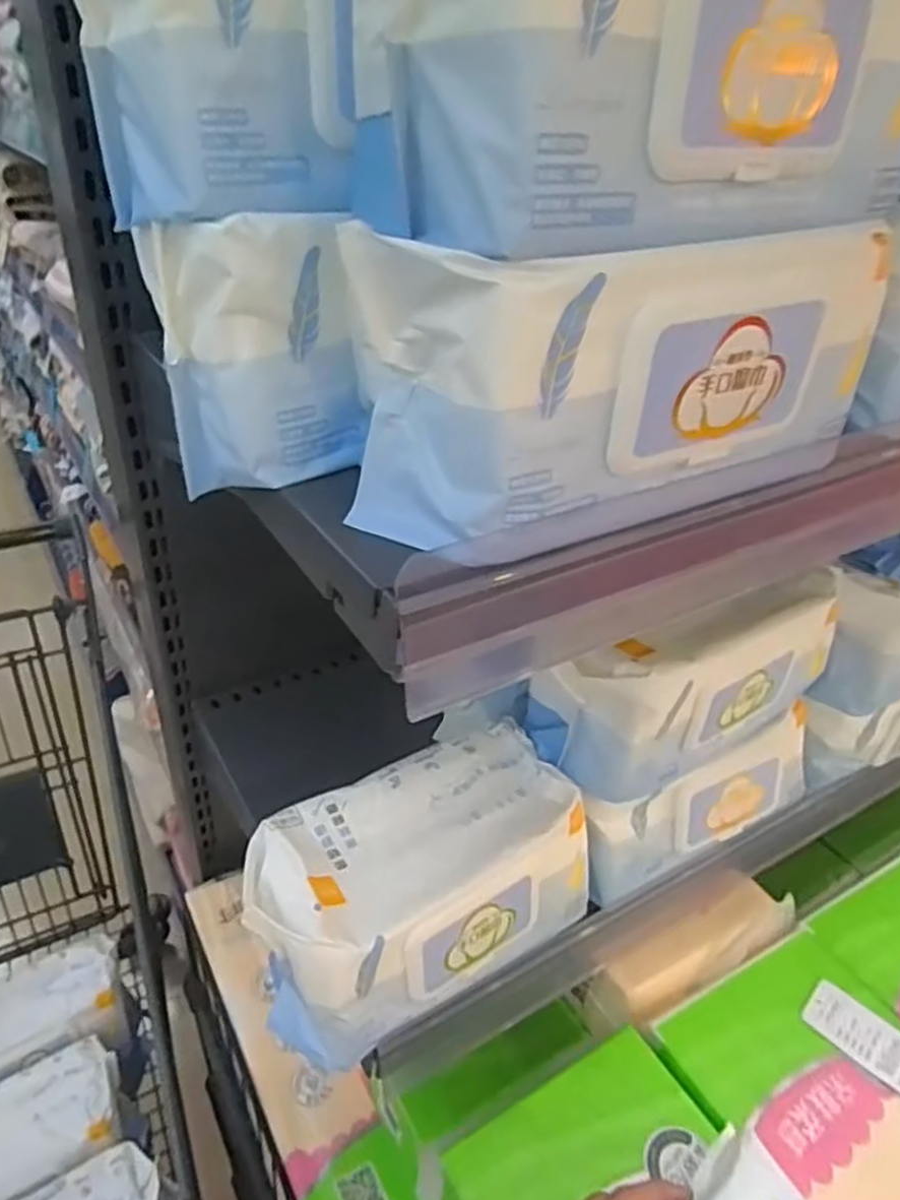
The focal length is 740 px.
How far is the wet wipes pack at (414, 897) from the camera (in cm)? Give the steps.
Endpoints: (251, 931), (580, 790)
Actual size: about 22.2 cm
Apparent size = sqrt((580 - 251)^2 + (931 - 790)^2) = 358 px
Distance = focal length * actual size / apparent size = 740 * 22.2 / 358 = 45.9 cm
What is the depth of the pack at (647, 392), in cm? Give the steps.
Endpoints: (351, 337), (873, 337)
Actual size: about 19.7 cm
Apparent size = 873 - 351 = 522 px
Distance = focal length * actual size / apparent size = 740 * 19.7 / 522 = 27.9 cm
